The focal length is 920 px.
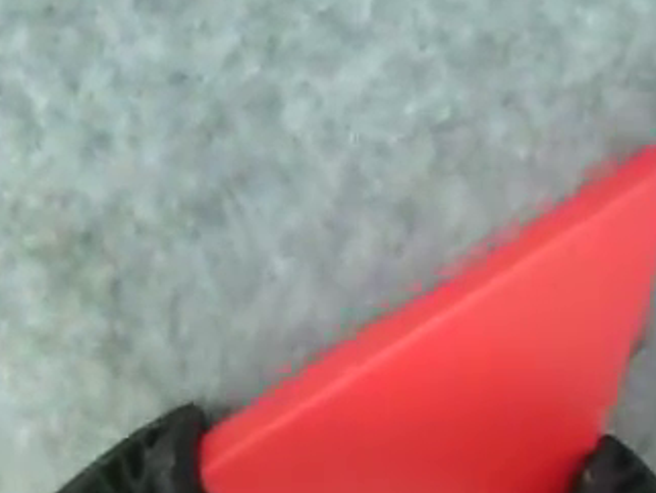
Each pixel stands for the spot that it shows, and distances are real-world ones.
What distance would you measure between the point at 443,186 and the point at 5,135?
0.187 feet

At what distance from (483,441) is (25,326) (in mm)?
63

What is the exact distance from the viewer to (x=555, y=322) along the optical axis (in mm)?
116

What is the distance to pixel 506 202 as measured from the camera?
12.5 cm

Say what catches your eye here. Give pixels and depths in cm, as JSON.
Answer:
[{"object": "red triangle", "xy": [455, 432], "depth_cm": 11.7}]

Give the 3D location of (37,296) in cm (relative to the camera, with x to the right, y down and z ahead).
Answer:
(-3.9, 0.7, 12.3)

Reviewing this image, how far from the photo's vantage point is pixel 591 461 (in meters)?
0.118

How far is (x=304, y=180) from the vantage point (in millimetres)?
122

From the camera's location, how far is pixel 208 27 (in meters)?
0.116

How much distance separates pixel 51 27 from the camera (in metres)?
0.114

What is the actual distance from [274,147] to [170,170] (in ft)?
0.045

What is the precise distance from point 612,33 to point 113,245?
69 mm

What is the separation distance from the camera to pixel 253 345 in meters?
0.128

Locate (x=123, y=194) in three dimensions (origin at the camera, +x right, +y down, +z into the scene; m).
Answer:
(-0.027, -0.007, 0.120)

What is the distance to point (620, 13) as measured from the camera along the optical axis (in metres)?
0.120
